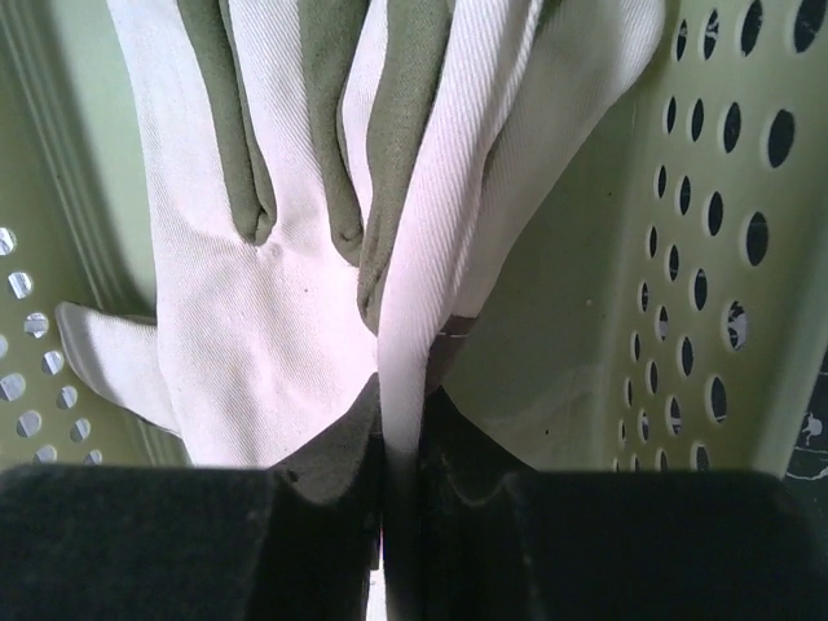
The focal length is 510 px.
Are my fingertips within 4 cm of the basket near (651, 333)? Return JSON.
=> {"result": false}
